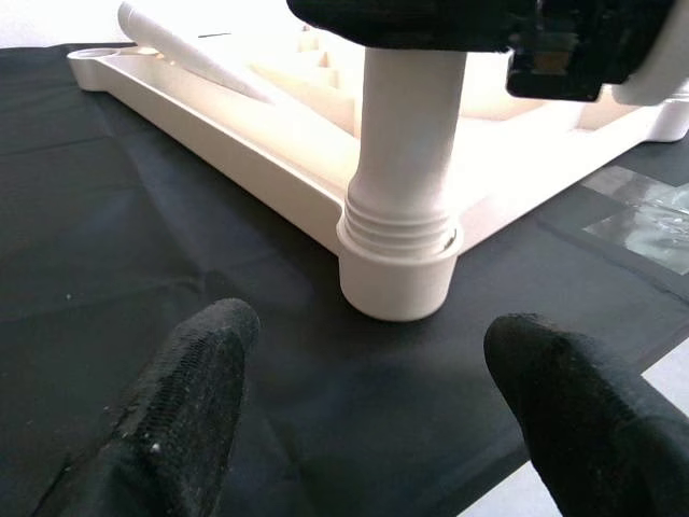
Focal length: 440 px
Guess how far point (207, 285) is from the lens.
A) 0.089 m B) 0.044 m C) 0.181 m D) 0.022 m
C)
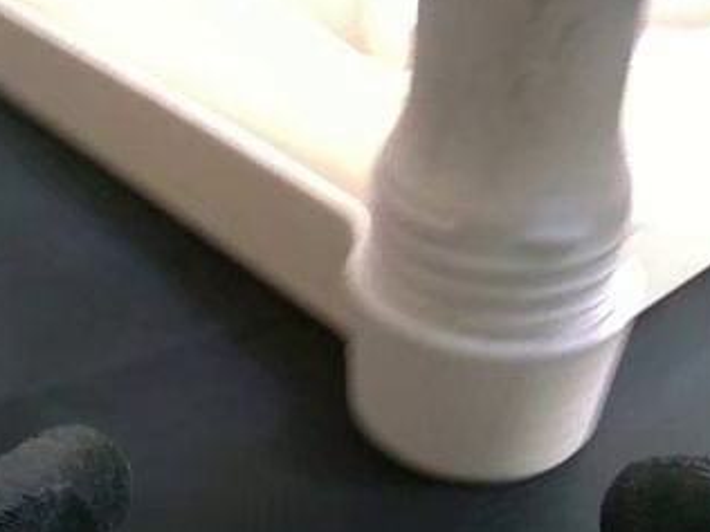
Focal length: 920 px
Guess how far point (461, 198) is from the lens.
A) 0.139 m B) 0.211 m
A)
